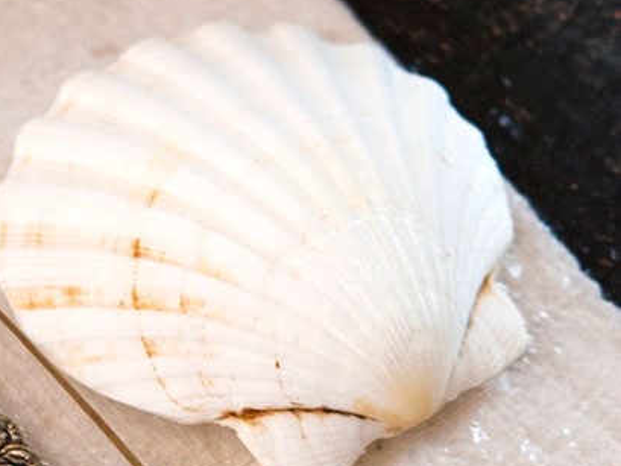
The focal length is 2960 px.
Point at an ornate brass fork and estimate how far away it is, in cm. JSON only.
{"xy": [5, 440], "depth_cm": 50.3}
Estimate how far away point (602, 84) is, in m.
0.549
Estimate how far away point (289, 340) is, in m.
0.503
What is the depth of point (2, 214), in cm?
52.5
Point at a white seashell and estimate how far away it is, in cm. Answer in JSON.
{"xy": [260, 242], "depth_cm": 51.0}
